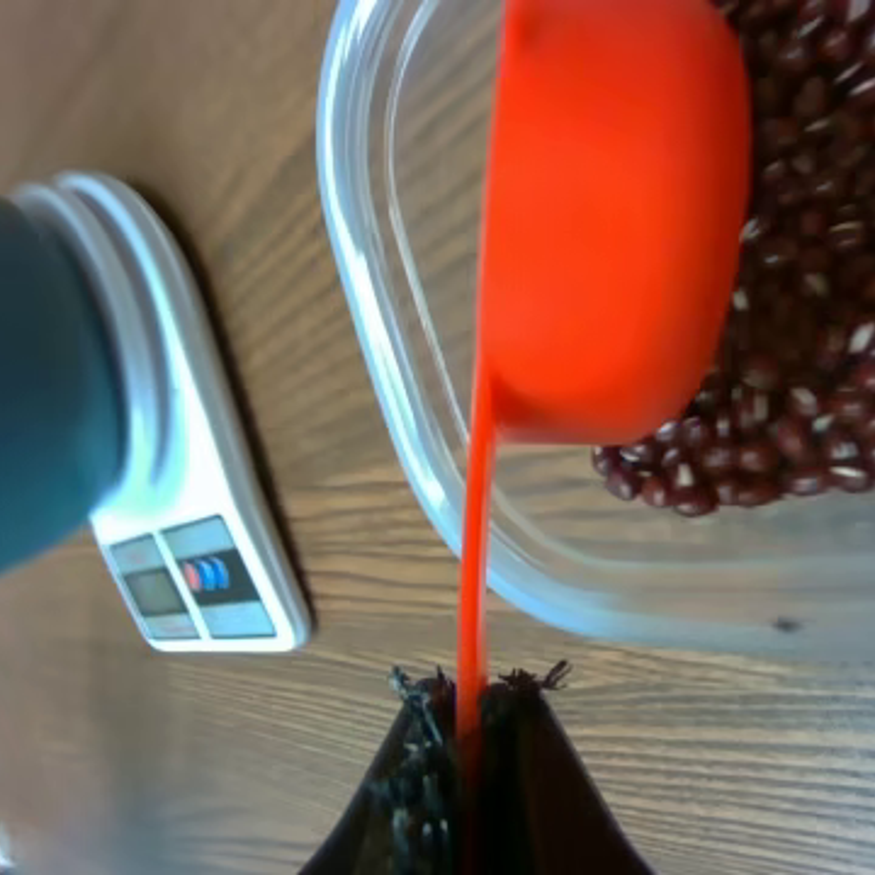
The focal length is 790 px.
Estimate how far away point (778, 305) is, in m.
0.131
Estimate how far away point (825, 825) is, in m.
0.185
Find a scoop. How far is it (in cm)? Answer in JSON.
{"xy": [616, 178], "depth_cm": 9.6}
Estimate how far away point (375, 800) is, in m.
0.064
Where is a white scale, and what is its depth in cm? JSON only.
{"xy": [183, 526], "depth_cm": 33.6}
